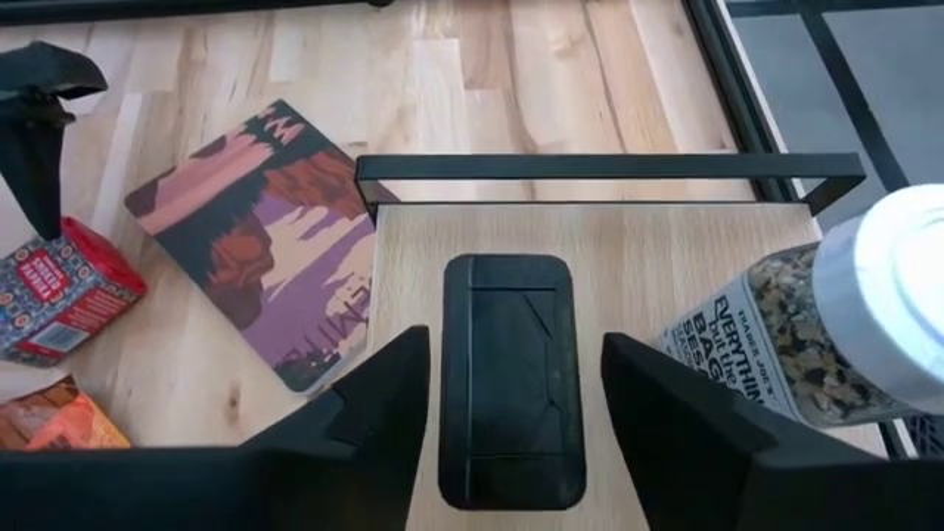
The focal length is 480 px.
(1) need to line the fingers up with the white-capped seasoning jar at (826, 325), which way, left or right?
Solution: That's right.
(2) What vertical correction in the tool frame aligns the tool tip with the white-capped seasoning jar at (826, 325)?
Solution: It's 1.2 cm up.
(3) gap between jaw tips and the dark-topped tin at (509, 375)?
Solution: About 0.7 cm.
